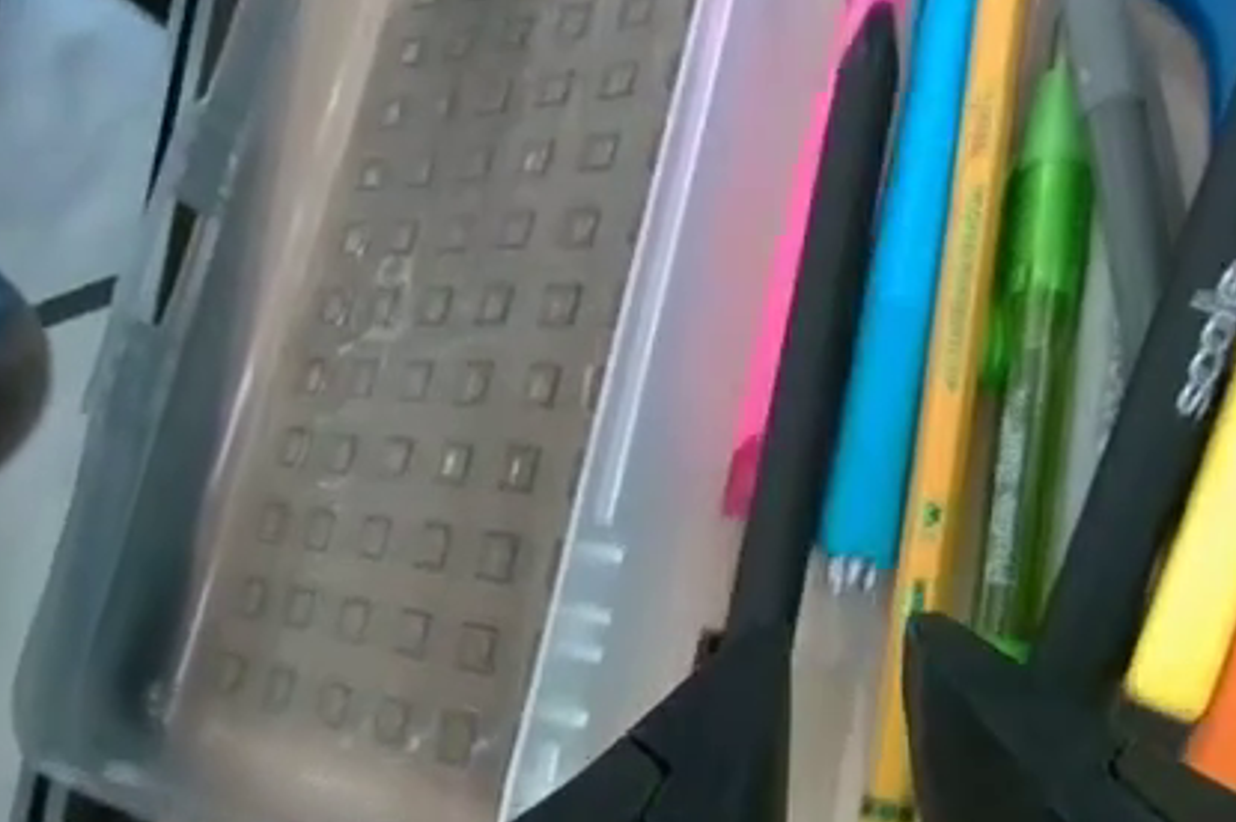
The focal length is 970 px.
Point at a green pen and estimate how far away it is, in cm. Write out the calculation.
Pixel: (1049, 183)
Edges: (991, 349), (1074, 358)
Span in pixels = √((1074 − 991)² + (358 − 349)²) = 83 px
Real span ≈ 1.1 cm
Depth = focal length × real span ÷ span in pixels = 970 × 1.1 ÷ 83 = 12.9 cm
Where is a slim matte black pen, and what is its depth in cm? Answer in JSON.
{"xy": [1222, 251], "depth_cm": 11.3}
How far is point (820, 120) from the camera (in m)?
0.157
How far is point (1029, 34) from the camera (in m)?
0.142
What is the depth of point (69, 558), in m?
0.206
